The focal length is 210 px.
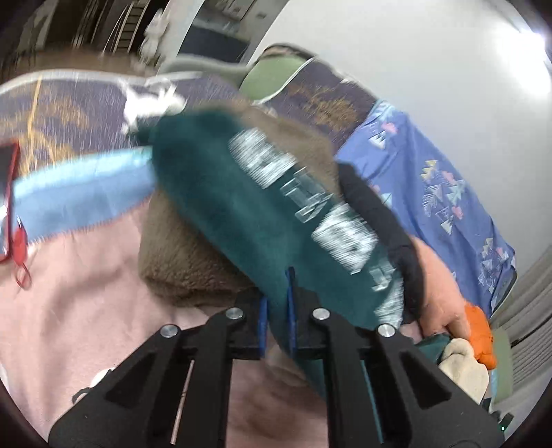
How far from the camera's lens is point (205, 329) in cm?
6.6

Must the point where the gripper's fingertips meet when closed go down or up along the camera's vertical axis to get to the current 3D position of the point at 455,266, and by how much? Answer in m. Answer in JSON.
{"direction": "down", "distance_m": 0.207}

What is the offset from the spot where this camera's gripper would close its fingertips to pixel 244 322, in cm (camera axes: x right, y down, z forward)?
(-1.2, 0.4, -5.7)

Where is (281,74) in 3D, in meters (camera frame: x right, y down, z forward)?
(0.021, -0.727, 0.885)

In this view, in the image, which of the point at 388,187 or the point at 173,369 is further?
the point at 388,187

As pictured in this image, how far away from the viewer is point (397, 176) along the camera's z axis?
851 millimetres

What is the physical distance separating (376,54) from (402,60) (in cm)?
14.7

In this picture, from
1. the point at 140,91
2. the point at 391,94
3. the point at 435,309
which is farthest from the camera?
the point at 391,94

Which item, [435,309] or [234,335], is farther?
[435,309]

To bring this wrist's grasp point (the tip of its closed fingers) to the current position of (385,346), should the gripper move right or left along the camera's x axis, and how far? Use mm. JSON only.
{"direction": "right", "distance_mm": 36}

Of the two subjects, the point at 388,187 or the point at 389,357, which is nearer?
the point at 389,357

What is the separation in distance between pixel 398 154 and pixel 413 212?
0.279m

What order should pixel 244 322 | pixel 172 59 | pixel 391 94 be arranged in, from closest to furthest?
pixel 244 322
pixel 172 59
pixel 391 94

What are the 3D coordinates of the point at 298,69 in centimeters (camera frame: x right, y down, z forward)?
(10.9, -75.5, 86.3)

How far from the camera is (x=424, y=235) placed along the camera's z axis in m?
0.828

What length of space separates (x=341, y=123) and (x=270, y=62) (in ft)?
1.669

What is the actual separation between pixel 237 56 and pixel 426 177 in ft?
6.745

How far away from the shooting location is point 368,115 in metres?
0.847

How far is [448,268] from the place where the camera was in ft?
2.616

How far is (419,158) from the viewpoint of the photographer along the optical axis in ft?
2.687

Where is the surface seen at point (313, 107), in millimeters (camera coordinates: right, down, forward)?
(168, -522, 879)

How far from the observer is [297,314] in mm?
77

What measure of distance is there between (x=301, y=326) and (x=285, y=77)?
1103 millimetres

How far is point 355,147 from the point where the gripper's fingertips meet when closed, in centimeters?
86.4

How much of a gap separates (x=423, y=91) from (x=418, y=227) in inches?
28.42

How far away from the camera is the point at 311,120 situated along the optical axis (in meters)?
0.884

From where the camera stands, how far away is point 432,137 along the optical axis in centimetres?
82.0
